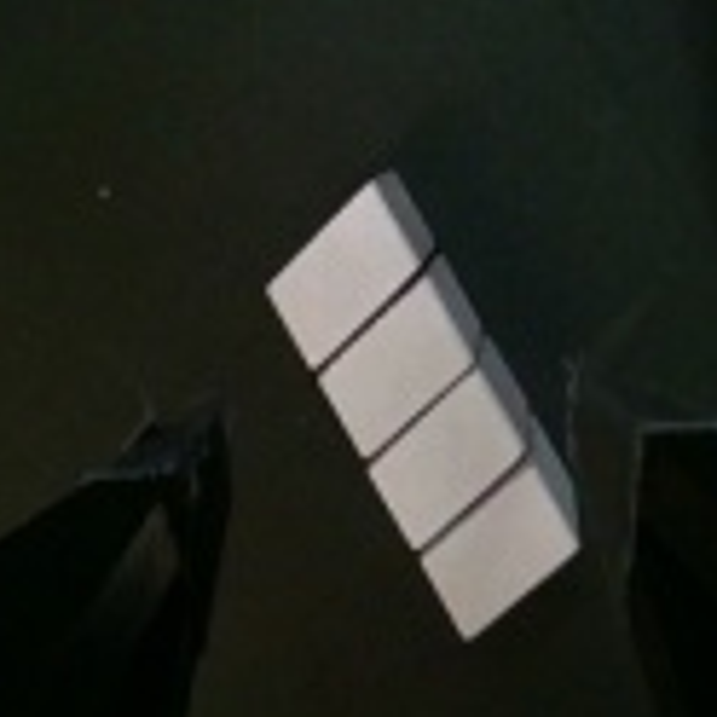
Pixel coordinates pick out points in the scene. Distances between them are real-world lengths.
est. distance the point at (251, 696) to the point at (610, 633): 0.119 m
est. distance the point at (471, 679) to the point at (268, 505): 0.077 m
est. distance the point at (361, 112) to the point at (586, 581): 0.127 m
